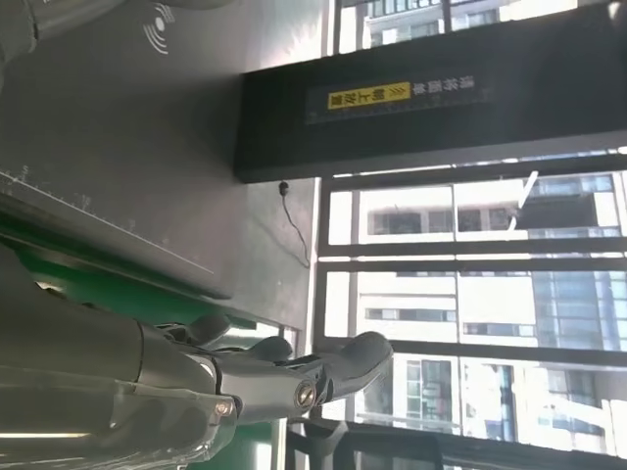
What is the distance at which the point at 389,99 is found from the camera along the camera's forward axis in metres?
0.47

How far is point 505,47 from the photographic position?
44.9cm

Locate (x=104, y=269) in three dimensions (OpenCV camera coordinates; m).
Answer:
(-0.175, 0.029, 0.338)

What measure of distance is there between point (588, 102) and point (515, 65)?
7.5cm

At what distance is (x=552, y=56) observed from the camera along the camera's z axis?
0.43m

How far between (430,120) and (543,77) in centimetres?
10.9

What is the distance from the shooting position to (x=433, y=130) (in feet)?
1.48

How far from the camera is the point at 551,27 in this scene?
0.44m

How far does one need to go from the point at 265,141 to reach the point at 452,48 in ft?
0.75

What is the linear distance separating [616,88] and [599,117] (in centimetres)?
2.9

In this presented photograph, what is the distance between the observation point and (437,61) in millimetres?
468

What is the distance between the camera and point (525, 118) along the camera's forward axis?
42.8 cm

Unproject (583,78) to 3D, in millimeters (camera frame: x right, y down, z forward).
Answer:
(253, -147, 420)

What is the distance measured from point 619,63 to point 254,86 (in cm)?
38.0

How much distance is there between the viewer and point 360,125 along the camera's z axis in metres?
0.48

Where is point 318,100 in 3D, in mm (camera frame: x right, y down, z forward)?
(5, -159, 502)

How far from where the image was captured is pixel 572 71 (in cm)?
42.4

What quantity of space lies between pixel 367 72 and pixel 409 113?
7.3 cm
